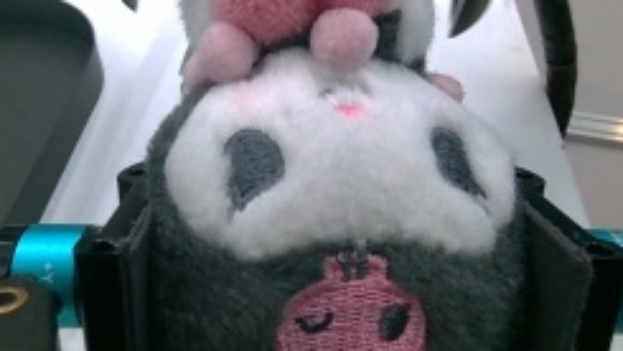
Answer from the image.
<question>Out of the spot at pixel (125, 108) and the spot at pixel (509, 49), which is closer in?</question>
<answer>Weighing the spot at pixel (125, 108) against the spot at pixel (509, 49) for camera distance, the nearer is the spot at pixel (125, 108).</answer>
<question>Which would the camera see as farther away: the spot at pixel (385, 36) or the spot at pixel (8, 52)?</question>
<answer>Seen from the camera, of the spot at pixel (385, 36) and the spot at pixel (8, 52) the further one is the spot at pixel (8, 52).</answer>
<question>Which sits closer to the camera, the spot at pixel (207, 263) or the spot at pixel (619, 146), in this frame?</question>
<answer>When the spot at pixel (207, 263) and the spot at pixel (619, 146) are compared by distance to the camera, the closer is the spot at pixel (207, 263).</answer>
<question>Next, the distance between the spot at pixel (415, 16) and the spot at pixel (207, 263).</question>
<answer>The direct distance between the spot at pixel (415, 16) and the spot at pixel (207, 263) works out to 4.3 centimetres.</answer>
